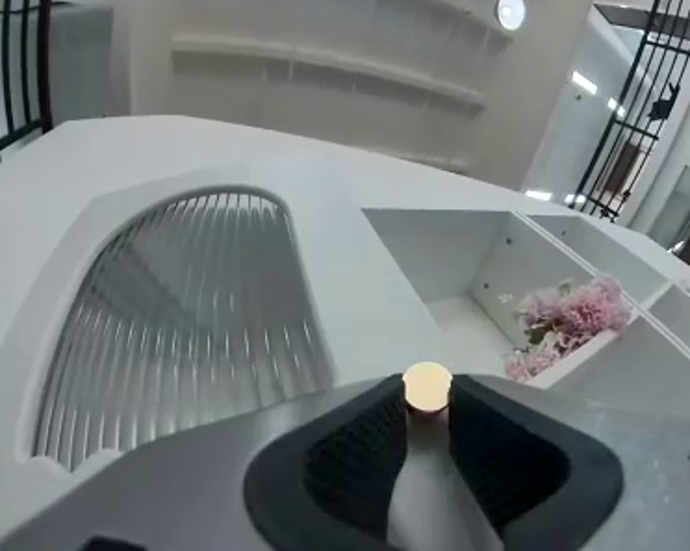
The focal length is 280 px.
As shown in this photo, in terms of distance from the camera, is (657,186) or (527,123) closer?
(657,186)

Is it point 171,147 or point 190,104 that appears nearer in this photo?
point 171,147

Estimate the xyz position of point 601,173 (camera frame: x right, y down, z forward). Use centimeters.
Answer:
(384.4, -151.9, 290.4)

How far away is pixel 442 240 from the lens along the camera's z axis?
1.589 feet

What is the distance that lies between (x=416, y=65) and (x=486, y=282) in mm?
4678

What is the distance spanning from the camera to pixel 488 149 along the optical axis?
465.8cm

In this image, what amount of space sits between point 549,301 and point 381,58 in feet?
15.362

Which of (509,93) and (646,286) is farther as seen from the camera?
(509,93)

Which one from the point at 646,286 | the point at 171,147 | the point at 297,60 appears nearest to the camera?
the point at 646,286

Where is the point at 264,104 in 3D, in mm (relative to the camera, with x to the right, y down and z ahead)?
(-1301, -2438, 3756)

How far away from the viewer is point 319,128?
4.167 meters

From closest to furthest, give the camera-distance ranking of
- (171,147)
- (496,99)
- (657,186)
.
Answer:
(171,147) < (657,186) < (496,99)

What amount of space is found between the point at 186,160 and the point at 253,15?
3508 millimetres

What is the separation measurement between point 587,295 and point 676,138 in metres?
4.192

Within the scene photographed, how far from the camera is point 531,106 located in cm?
374.7

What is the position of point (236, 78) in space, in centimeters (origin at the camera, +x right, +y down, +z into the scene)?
(-167.5, -265.9, 342.9)

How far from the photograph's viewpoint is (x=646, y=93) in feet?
6.463

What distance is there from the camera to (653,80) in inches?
67.30

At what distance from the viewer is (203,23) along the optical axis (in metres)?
2.830

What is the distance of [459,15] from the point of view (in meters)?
3.095

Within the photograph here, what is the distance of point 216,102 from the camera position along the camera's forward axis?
3599mm

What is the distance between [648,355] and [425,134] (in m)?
5.172

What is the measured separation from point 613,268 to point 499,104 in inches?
207.65
